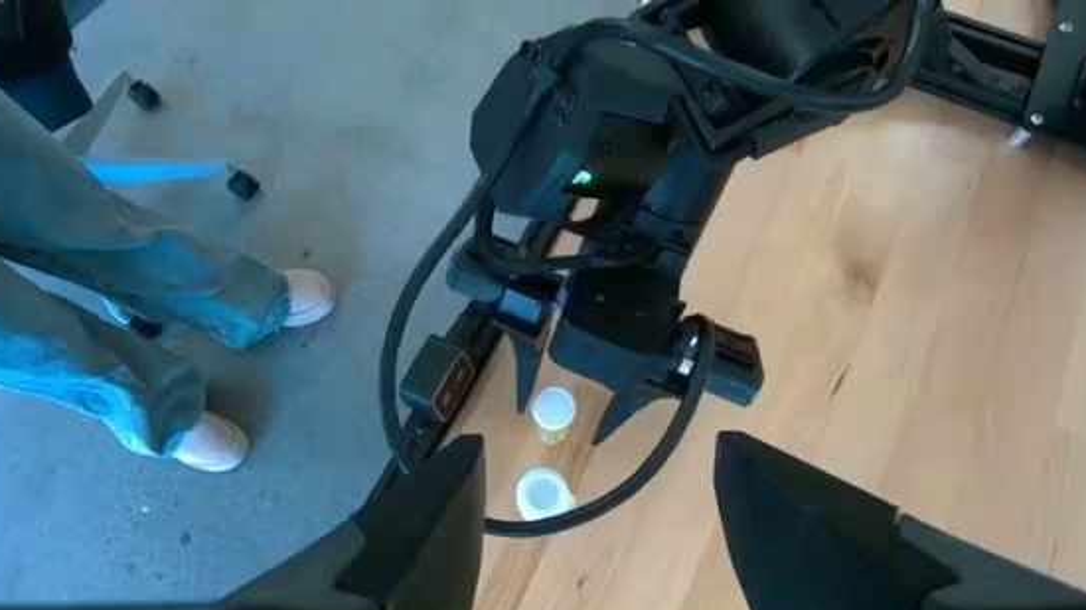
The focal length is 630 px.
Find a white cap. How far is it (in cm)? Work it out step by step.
Pixel: (543, 494)
Edge pixels: (516, 501), (566, 484)
Size in pixels = sqrt((566 - 516)**2 + (501 - 484)**2) = 53 px
Real size ~ 3.2 cm
Distance = focal length * real size / size in pixels = 630 * 3.2 / 53 = 38.0 cm
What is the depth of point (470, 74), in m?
1.599
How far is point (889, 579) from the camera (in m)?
0.061
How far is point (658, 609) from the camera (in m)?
0.410
